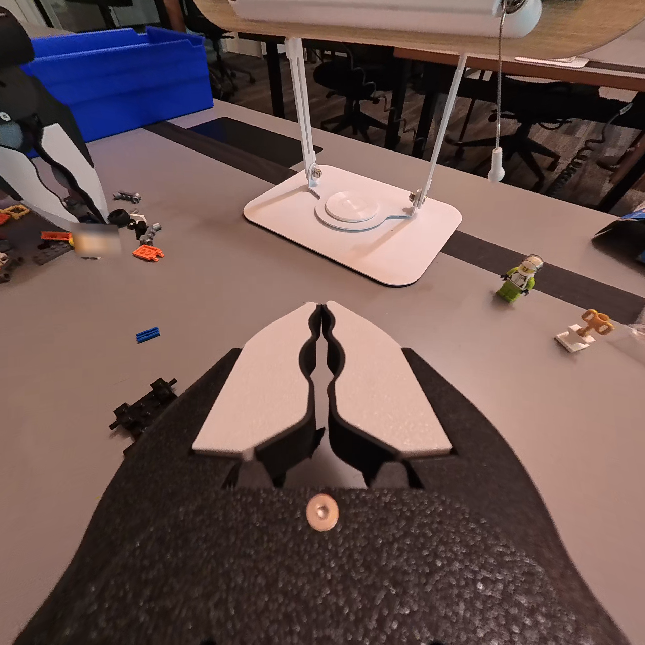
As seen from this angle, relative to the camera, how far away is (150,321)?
229 millimetres

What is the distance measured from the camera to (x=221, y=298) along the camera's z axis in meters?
0.244

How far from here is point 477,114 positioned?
2615 millimetres

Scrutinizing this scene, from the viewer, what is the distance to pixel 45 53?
49.2cm

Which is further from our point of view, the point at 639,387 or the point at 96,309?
the point at 96,309

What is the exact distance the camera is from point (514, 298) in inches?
9.37

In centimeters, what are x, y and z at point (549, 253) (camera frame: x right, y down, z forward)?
(23.7, -7.3, 28.3)

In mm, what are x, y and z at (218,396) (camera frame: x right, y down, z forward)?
(-30, 21, 77)

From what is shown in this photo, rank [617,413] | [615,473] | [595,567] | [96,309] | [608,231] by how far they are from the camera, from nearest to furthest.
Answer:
[595,567]
[615,473]
[617,413]
[96,309]
[608,231]

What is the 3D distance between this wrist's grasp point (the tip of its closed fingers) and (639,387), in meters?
0.237

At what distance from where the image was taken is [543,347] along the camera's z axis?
21.3cm

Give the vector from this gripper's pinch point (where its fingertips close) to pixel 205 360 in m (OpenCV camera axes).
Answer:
(-0.089, 0.037, 0.062)

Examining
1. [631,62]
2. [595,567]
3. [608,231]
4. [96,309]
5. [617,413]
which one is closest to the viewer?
[595,567]

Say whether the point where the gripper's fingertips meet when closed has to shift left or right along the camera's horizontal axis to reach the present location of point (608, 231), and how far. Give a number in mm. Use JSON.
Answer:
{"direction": "right", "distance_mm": 320}

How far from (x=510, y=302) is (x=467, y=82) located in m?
1.490

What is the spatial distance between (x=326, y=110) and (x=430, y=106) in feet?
5.436

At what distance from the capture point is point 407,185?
370mm

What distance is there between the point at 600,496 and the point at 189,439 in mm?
219

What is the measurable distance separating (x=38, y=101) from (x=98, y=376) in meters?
0.254

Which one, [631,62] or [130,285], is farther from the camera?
[631,62]

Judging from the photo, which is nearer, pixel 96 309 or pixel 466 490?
pixel 466 490

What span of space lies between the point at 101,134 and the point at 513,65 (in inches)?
53.43

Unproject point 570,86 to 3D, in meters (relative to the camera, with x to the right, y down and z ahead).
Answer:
(1.002, -0.950, 1.091)

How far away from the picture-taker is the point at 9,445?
168 mm

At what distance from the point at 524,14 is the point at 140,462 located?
262 mm

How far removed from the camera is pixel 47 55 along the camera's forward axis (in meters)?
0.494

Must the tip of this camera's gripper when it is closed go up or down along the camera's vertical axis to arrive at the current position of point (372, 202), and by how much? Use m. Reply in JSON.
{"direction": "up", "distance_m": 0.133}
